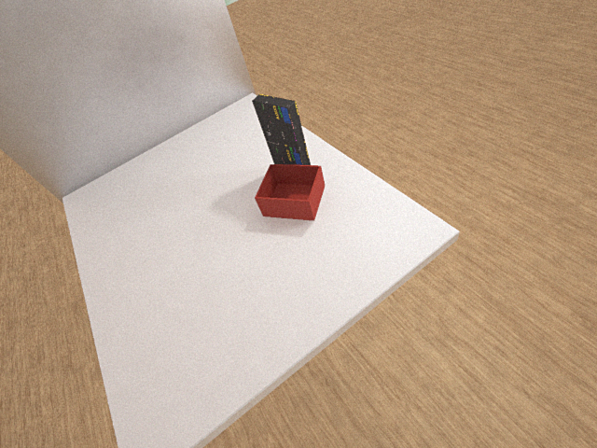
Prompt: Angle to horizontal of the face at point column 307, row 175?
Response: Approx. 90°.

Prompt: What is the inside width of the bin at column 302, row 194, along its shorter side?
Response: Approx. 9 cm.

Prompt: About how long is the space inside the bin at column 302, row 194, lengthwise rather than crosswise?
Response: Approx. 11 cm.

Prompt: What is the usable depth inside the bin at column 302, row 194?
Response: Approx. 6 cm.

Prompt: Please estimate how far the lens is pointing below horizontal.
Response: Approx. 50°.

